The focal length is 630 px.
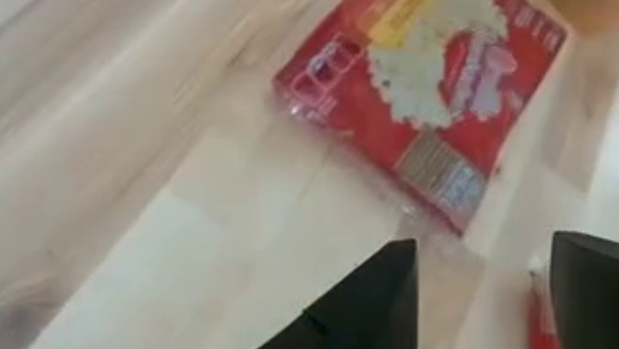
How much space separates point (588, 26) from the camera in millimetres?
384

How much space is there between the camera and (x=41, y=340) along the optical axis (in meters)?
0.210

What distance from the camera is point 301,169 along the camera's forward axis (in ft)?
0.884

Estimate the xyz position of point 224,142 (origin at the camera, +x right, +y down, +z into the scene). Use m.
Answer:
(-0.033, -0.013, 0.261)

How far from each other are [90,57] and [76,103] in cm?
2.1

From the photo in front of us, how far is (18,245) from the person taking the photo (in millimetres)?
219

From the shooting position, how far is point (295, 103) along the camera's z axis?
0.881 feet

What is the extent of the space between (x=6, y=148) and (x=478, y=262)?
19.3 centimetres

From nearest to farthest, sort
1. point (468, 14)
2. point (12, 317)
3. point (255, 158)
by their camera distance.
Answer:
point (12, 317)
point (255, 158)
point (468, 14)

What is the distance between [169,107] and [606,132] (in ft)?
0.839

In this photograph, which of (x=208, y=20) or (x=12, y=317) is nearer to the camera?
(x=12, y=317)

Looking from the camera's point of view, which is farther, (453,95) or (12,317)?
(453,95)

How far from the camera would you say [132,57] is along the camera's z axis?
0.853ft

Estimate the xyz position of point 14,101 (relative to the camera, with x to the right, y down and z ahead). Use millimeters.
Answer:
(-99, -25, 236)

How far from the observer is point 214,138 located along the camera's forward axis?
0.260 metres

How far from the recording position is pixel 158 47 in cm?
26.6

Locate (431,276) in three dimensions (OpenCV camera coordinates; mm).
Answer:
(54, 45, 273)

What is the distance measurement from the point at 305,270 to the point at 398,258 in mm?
162

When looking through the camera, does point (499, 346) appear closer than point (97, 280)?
No

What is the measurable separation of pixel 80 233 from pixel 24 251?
17 mm

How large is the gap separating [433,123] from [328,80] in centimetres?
5.3

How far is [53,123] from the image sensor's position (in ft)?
0.782

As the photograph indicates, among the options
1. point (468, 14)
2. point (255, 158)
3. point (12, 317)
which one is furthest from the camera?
point (468, 14)
